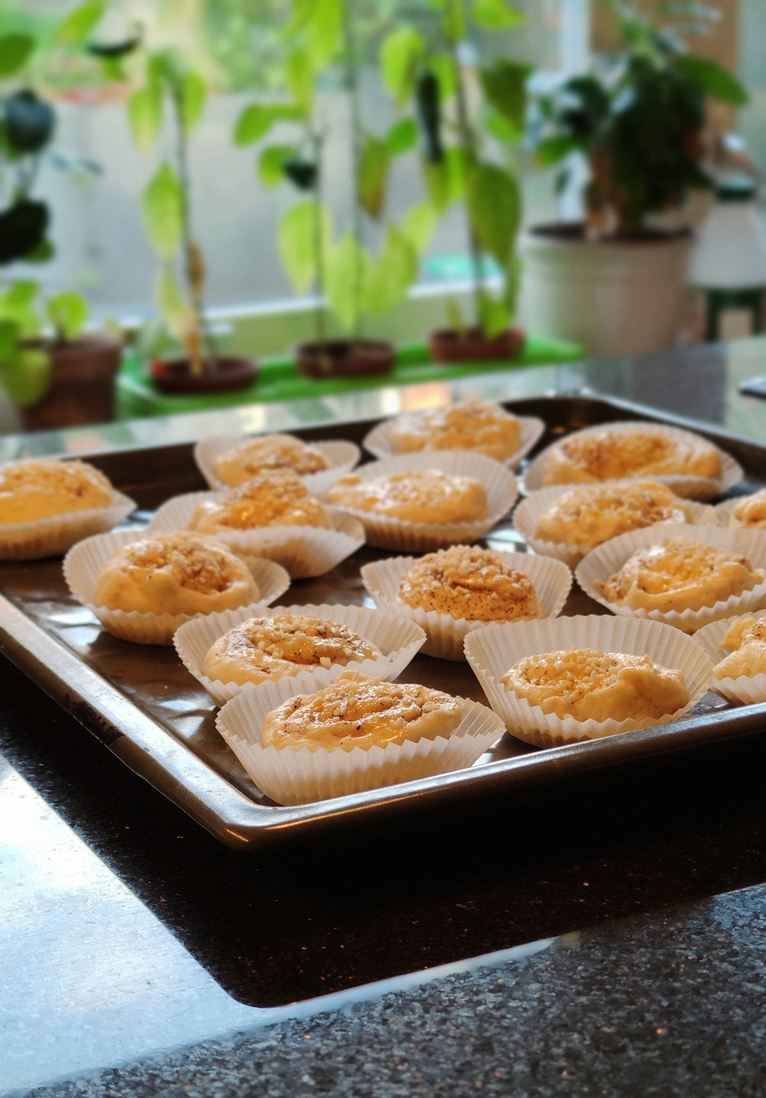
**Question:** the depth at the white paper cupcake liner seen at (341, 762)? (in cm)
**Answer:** ~60.8cm

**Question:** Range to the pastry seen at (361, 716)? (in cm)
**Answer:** ~61.8cm

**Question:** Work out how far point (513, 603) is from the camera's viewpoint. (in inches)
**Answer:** ~26.9in

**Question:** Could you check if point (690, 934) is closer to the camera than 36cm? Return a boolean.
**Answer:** false

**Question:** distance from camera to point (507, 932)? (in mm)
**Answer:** ~584mm

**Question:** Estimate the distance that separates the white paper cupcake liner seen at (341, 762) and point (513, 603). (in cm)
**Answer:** ~9.9cm

